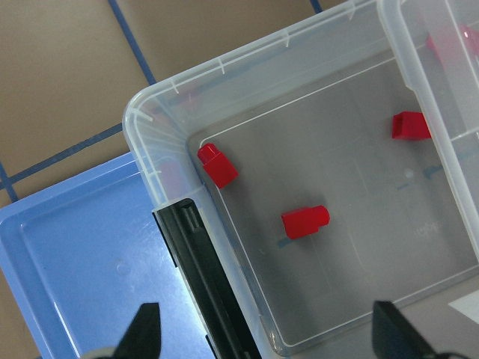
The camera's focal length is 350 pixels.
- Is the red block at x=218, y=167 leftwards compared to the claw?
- Yes.
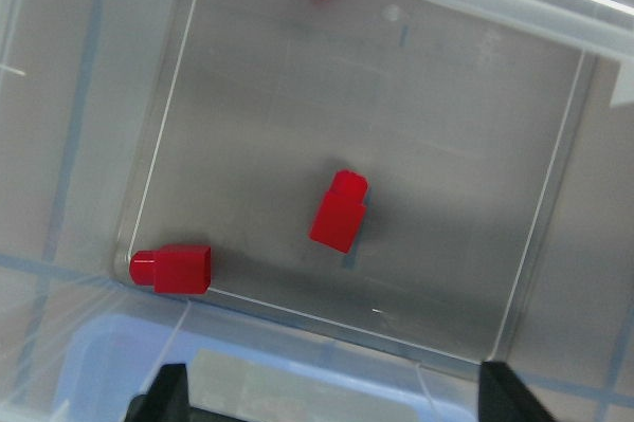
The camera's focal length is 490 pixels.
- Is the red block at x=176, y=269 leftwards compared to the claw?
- Yes.
